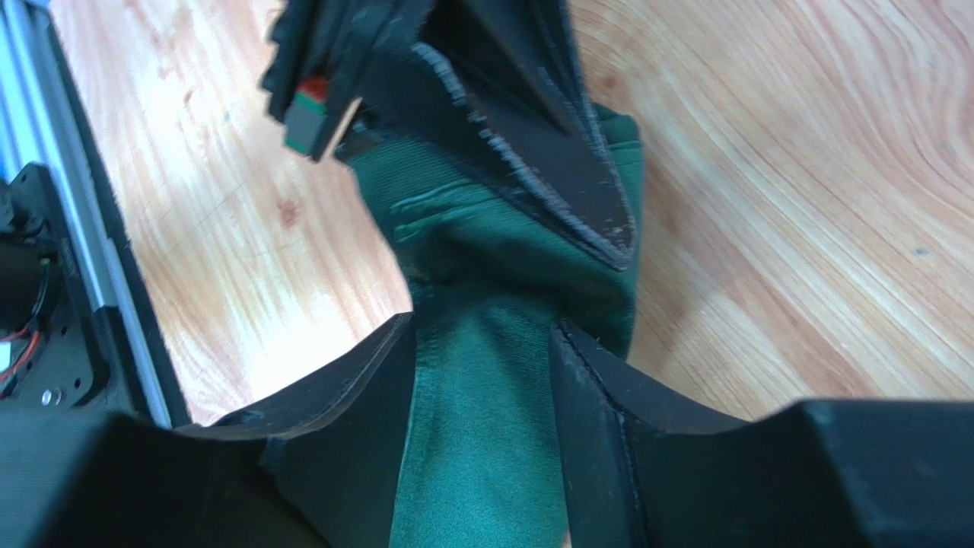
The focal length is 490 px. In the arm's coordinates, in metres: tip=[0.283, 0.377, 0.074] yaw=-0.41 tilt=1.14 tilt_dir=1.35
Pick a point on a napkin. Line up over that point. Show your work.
Napkin: at (480, 457)
Where the gripper would land: (515, 338)
Gap right in the image ≈ -0.018 m
Gap up in the image ≈ -0.044 m
Image right, in the arm's axes = (cos(yaw), sin(yaw)) = (cos(-0.41), sin(-0.41)) = (0.917, -0.399)
Image up, in the arm's axes = (-sin(yaw), cos(yaw)) = (0.399, 0.917)
Move = gap right * image right + gap up * image up = -0.018 * (0.917, -0.399) + (-0.044) * (0.399, 0.917) = (-0.034, -0.033) m
Goal = tip + move = (0.283, 0.377) + (-0.034, -0.033) = (0.249, 0.344) m
Distance to move = sqrt((-0.034)^2 + (-0.033)^2) = 0.047 m
Lined up before moving (within 0.02 m)? 0.047 >= 0.02, so no
